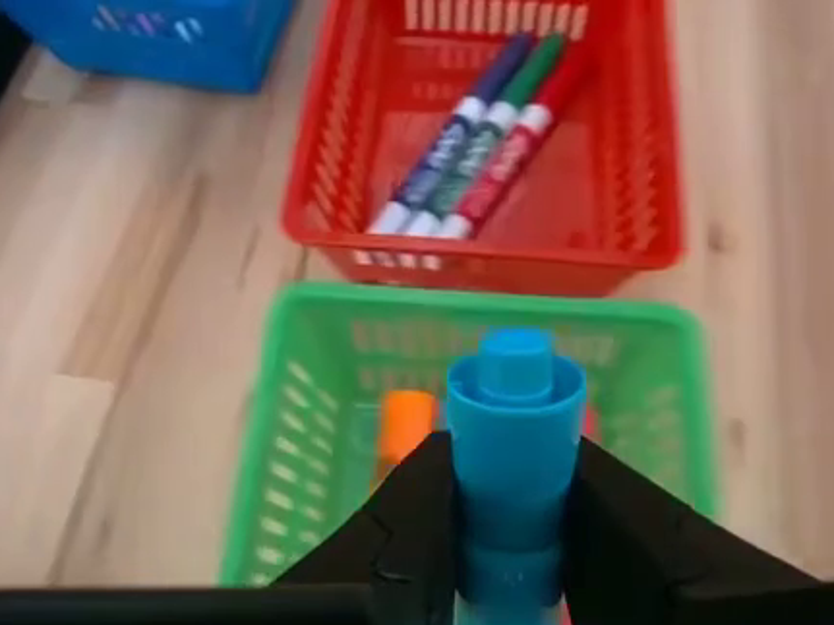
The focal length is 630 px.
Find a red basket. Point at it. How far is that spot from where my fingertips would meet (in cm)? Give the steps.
Where the fingertips would meet: at (509, 464), depth: about 11.0 cm
Red basket: at (583, 229), depth: about 23.7 cm
Ahead = object depth - fingertip depth = 23.7 - 11.0 = 12.7 cm
Right of the fingertips: about 4.0 cm
Down from the fingertips: about -6.6 cm
Distance = sqrt(ahead^2 + right^2 + down^2) = sqrt(12.7^2 + 4.0^2 + (-6.6)^2) = 14.9 cm
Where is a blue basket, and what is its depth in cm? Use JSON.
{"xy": [186, 41], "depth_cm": 23.4}
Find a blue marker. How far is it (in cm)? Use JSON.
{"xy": [513, 386], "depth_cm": 8.0}
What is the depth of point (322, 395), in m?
0.188
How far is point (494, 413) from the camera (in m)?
0.078
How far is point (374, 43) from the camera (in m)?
0.248
